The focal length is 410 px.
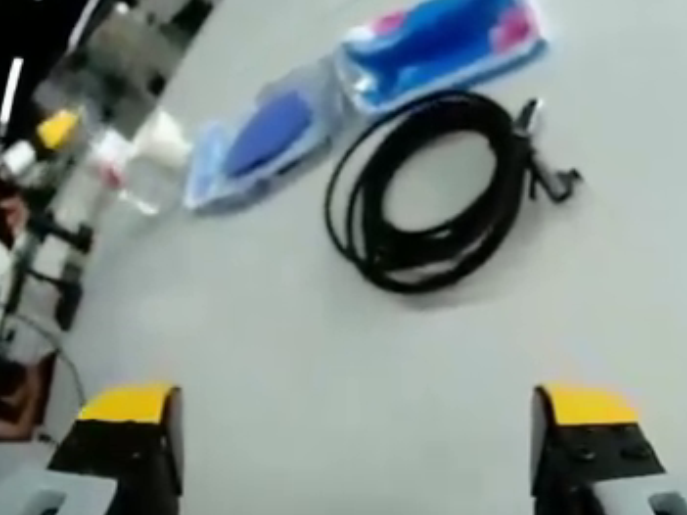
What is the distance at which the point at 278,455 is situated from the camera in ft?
0.671

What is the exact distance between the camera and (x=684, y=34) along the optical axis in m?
0.128

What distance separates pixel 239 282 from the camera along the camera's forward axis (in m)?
0.295

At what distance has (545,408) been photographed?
0.091m

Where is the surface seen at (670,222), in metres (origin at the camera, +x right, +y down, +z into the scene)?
(0.122, -0.009, 0.119)

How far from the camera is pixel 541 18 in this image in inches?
7.69

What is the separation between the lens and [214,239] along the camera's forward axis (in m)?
0.350

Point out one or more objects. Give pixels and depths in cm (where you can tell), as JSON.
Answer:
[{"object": "plastic packet", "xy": [376, 79], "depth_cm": 26.2}, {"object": "coiled black cable", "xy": [435, 194]}, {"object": "bottle", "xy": [151, 157], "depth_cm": 38.1}]

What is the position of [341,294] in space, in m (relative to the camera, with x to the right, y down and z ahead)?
(-0.001, 0.020, 0.222)

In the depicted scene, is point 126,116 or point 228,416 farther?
point 126,116

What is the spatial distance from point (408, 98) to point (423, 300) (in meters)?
0.131

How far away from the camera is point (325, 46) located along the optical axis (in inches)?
14.54

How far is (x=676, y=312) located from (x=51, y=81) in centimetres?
517.9

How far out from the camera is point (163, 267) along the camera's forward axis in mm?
410

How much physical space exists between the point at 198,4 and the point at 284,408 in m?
3.376

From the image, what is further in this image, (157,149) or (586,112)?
(157,149)

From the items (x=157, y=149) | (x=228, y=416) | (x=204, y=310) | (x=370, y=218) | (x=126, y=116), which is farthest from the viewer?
(x=126, y=116)

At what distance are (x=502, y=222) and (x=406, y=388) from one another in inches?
3.20
